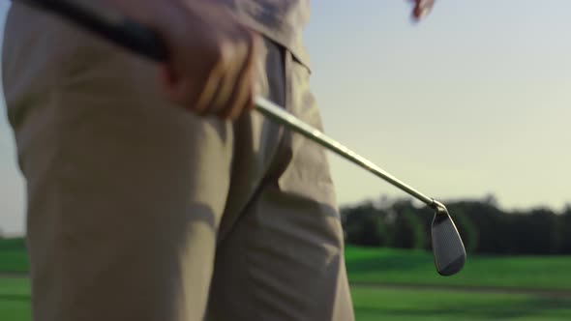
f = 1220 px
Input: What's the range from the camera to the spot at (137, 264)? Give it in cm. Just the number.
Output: 159
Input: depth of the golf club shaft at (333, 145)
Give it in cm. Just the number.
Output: 162
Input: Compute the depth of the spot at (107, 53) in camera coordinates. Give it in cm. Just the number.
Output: 158
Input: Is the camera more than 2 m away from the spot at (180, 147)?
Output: No.
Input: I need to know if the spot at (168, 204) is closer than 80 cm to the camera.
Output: No.
